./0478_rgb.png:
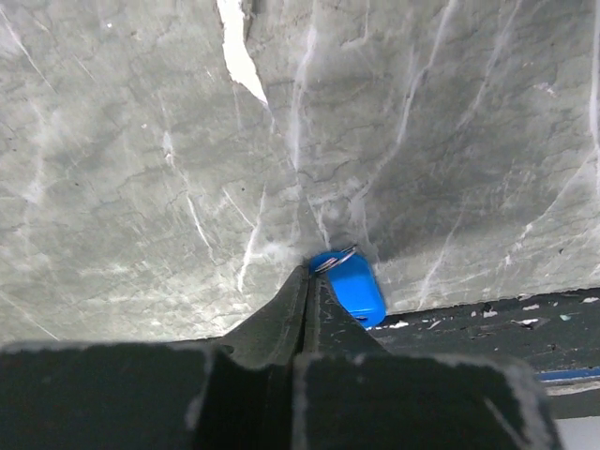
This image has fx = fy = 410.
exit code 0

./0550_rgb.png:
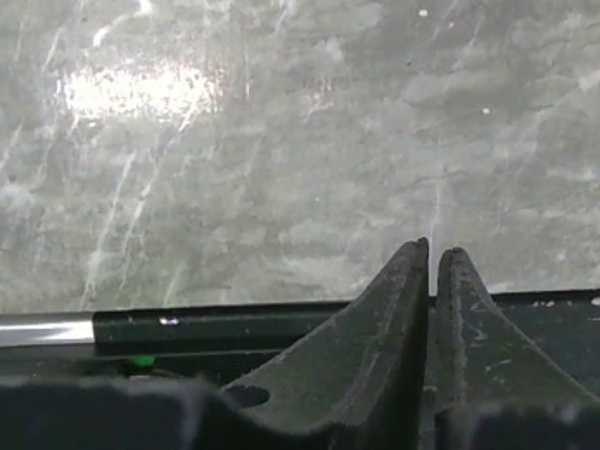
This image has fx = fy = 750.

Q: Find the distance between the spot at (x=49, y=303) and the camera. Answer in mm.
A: 317 mm.
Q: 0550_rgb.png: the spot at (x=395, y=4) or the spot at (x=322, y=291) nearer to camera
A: The spot at (x=395, y=4).
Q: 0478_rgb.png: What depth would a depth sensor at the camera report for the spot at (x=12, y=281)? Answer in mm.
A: 171 mm.
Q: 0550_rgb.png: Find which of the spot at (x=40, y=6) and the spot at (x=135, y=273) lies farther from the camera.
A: The spot at (x=135, y=273).
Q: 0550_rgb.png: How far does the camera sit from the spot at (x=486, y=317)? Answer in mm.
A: 100 mm.
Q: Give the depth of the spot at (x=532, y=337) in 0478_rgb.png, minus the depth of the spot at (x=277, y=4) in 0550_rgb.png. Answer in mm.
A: -90 mm.
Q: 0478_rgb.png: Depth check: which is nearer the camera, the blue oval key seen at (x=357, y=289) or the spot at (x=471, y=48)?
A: The spot at (x=471, y=48).
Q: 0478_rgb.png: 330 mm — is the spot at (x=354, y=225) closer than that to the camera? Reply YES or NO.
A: YES.
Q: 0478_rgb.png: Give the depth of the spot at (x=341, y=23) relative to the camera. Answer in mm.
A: 92 mm.
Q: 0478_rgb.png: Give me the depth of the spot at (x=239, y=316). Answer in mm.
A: 178 mm.
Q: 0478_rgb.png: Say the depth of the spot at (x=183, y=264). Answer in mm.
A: 156 mm.
